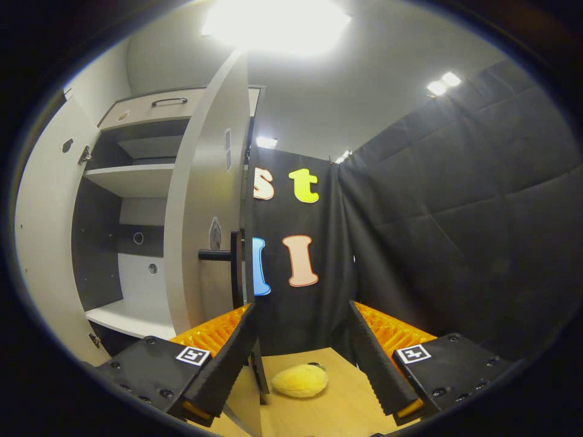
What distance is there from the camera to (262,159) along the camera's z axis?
112.0 centimetres

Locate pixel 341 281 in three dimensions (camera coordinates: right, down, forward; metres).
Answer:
(0.283, 0.405, 1.024)

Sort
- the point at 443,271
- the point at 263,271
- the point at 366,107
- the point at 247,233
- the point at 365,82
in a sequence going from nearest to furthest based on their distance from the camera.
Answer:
1. the point at 247,233
2. the point at 443,271
3. the point at 263,271
4. the point at 365,82
5. the point at 366,107

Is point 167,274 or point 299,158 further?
point 299,158

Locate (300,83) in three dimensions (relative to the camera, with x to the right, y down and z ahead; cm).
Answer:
(7.6, -156.5, 152.2)

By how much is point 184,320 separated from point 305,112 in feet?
7.775

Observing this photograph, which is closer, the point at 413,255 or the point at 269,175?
the point at 413,255

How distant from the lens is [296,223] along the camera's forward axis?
3.461 feet

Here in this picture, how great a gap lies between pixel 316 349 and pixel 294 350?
0.430 feet

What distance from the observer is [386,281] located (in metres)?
0.840

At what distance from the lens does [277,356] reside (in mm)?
796

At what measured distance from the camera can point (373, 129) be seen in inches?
81.13

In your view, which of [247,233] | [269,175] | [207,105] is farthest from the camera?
[269,175]

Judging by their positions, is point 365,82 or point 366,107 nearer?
point 365,82

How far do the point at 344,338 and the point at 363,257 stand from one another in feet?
1.896

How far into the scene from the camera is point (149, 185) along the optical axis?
481 millimetres

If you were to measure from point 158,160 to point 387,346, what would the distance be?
2.866 ft

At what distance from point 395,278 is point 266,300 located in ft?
2.120

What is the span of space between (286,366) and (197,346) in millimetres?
947

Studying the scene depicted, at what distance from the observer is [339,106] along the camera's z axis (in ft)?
5.896

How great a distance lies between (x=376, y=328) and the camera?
0.095 m

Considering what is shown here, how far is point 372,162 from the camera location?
100.5cm

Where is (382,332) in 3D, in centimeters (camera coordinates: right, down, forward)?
(5.5, 7.8, 8.9)
